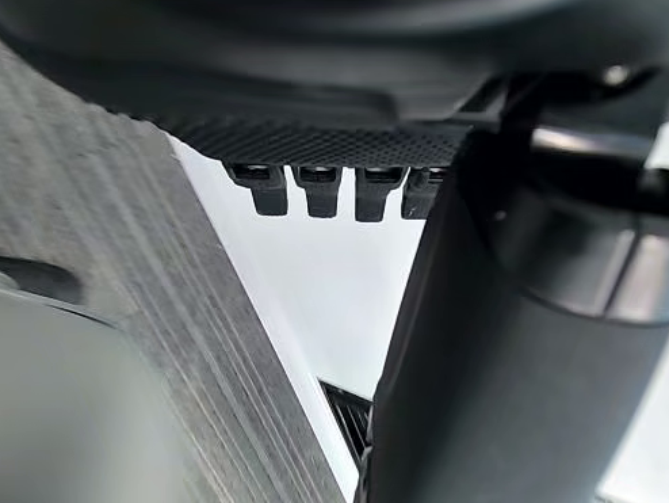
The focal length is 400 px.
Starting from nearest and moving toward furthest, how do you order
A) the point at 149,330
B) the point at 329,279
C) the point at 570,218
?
the point at 570,218 → the point at 329,279 → the point at 149,330

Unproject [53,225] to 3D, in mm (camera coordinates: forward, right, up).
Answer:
(547, -364, 32)

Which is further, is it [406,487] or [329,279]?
[329,279]

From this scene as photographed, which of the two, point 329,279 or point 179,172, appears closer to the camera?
point 329,279

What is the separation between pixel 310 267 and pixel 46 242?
348 mm

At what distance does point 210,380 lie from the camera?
26.13 inches

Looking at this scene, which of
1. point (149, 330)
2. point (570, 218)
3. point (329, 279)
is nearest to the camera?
point (570, 218)

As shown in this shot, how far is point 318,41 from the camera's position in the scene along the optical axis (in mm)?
45

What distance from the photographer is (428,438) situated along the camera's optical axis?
5.3cm

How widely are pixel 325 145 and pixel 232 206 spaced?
1.694ft

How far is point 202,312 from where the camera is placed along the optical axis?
0.657 m

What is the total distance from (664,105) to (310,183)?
0.100 metres

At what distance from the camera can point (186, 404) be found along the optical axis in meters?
0.639

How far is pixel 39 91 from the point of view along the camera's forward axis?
0.545 m

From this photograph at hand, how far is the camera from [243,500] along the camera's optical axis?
696 mm

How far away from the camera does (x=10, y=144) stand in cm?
52.7

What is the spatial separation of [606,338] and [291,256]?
1.552ft

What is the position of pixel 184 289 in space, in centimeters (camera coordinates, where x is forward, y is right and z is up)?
(64.2, -23.4, -6.0)

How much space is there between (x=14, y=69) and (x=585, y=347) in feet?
2.243

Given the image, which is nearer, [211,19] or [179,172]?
[211,19]

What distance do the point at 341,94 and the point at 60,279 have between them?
612mm

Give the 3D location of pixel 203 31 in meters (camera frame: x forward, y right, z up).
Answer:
(0.046, -0.014, 0.023)

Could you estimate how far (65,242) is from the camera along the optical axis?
55.3 cm
